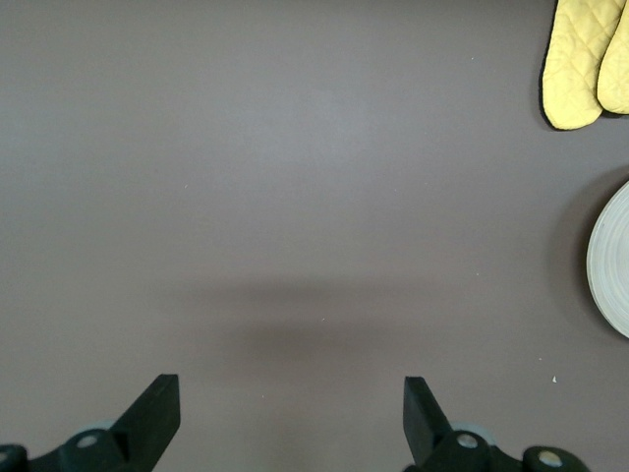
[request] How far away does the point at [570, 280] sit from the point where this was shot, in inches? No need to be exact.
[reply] 24 inches
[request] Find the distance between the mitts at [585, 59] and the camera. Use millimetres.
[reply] 556 millimetres
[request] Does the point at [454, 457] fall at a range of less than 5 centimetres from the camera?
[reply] No
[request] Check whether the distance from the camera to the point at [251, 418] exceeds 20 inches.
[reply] Yes
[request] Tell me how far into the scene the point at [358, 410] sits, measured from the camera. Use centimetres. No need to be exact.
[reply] 63 centimetres
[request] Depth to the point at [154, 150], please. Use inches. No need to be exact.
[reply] 22 inches
